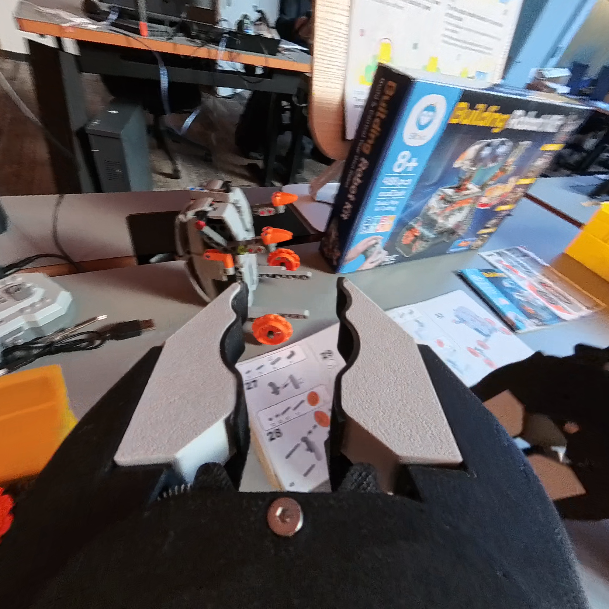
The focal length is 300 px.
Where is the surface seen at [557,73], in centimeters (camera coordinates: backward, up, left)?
(-248.8, 183.9, -201.3)

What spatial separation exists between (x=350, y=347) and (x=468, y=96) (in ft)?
1.069

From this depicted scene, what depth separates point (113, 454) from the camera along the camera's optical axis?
2.42 inches

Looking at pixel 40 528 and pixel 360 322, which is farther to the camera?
pixel 360 322

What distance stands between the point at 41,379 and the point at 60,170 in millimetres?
1682

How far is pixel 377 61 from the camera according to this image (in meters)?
0.355

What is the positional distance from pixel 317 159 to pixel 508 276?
244.4 centimetres

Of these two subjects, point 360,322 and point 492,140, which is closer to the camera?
point 360,322

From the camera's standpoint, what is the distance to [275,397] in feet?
0.883

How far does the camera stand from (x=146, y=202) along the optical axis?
443 mm

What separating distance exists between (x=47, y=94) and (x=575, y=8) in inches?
299.90

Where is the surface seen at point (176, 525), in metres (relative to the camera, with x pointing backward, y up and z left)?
(-0.048, -0.037, 0.021)

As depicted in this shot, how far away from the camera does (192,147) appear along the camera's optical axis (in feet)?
7.413

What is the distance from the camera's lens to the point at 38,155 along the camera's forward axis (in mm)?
1790

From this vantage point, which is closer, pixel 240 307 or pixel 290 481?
pixel 240 307

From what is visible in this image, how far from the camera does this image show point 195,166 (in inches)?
82.33

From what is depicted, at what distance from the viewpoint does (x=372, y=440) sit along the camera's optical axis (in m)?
0.066

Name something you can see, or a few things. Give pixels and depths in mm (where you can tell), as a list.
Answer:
- grey table (124,293): 315 mm
- black USB cable (86,334)
- open instruction booklet (289,396): 273 mm
- large blue kit box (449,181): 376 mm
- desk (154,43): 1092 mm
- dark computer tower (120,147): 1219 mm
